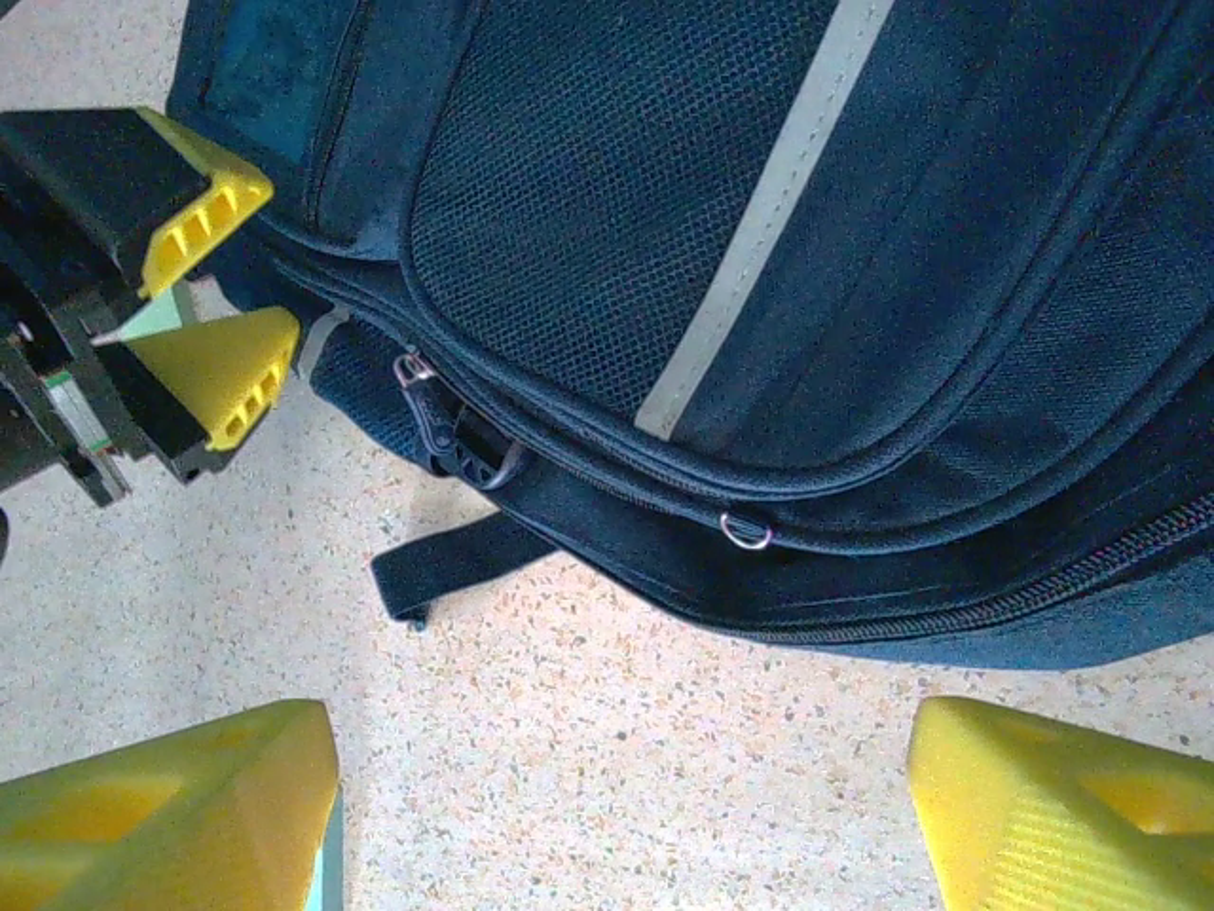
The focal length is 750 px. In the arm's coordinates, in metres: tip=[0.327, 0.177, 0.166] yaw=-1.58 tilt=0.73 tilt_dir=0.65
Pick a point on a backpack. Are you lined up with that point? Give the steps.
Backpack: pixel (799, 312)
Spot straight below the gripper: (811, 644)
Error right in the picture: about 0.006 m
Error up in the picture: about 0.072 m
Picture right, in the arm's axes = (cos(yaw), sin(yaw)) = (cos(-1.58), sin(-1.58)) = (-0.009, -1.000)
Picture up, in the arm's axes = (-sin(yaw), cos(yaw)) = (1.000, -0.009)
Move = error right * picture right + error up * picture up = 0.006 * (-0.009, -1.000) + 0.072 * (1.000, -0.009) = (0.072, -0.007) m
New position = tip + move = (0.327, 0.177) + (0.072, -0.007) = (0.399, 0.170) m
Length of the move = sqrt(0.072^2 + (-0.007)^2) = 0.072 m
Lined up (within 0.02 m)? 0.072 >= 0.02, so no
